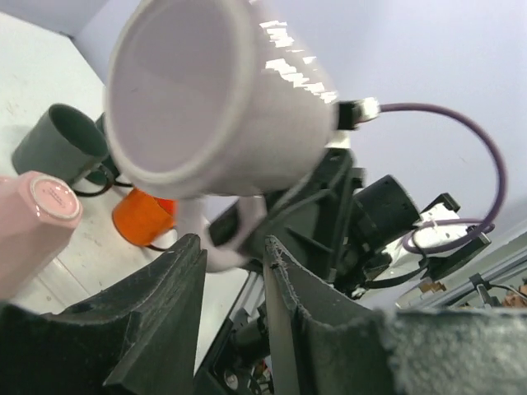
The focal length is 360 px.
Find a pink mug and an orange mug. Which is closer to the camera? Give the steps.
Pink mug: pixel (11, 234), depth ≈ 28.8 cm
Orange mug: pixel (142, 214), depth ≈ 53.3 cm
Depths: 28.8 < 53.3
Closer to the camera: pink mug
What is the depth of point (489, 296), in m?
0.684
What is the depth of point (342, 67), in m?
0.820
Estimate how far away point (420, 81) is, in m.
0.801
